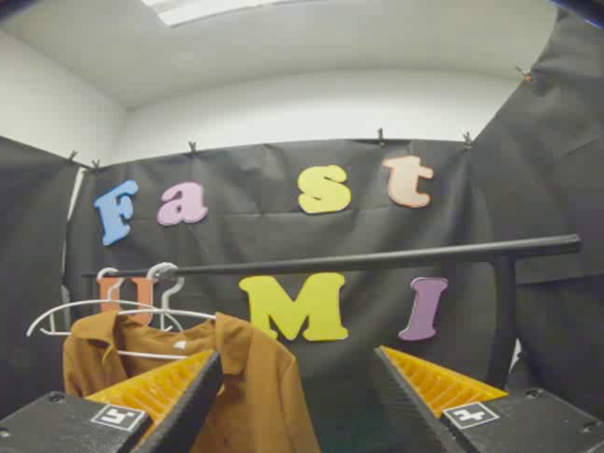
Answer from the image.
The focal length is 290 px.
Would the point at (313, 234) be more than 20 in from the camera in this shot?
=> yes
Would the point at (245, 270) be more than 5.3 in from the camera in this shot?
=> yes
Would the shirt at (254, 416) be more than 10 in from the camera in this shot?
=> yes
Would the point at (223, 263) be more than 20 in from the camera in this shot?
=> yes
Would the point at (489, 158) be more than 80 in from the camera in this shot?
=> no
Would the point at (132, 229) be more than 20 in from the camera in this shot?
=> yes
